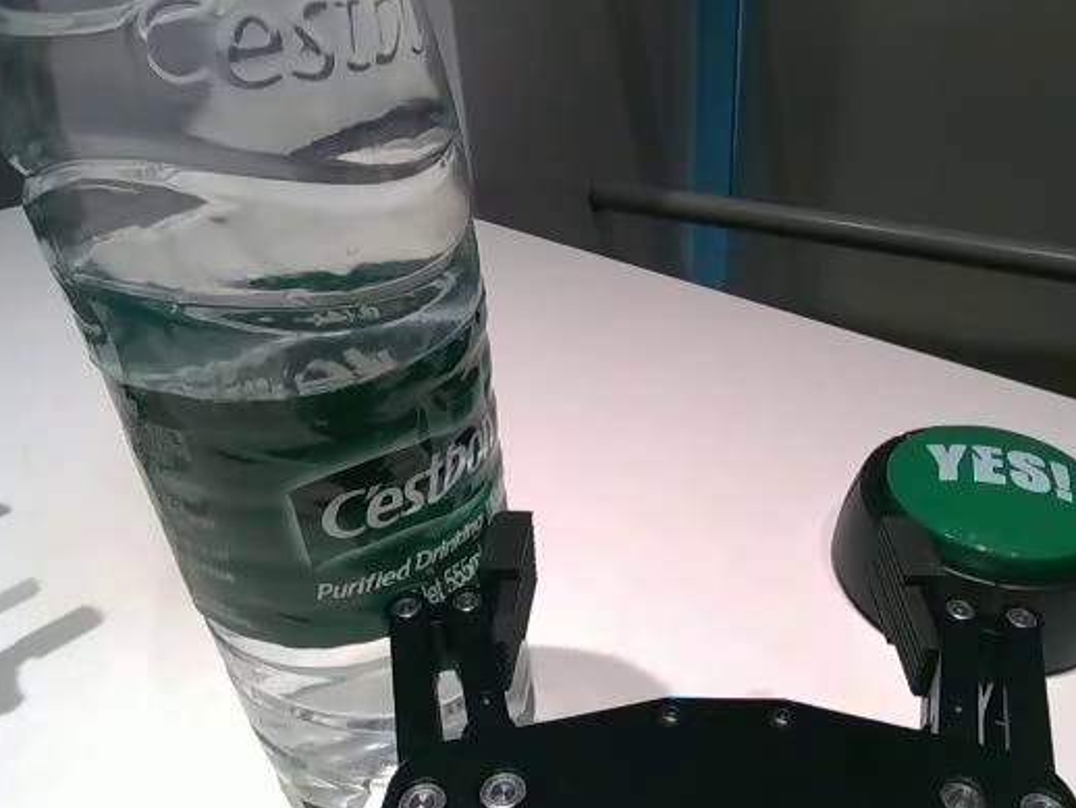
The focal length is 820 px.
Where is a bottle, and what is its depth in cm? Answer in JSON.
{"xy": [223, 115], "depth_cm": 9.6}
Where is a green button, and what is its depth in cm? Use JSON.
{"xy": [1008, 509], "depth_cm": 22.9}
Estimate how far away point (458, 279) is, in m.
0.127
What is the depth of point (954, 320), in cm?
71.3
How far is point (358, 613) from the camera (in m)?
0.143
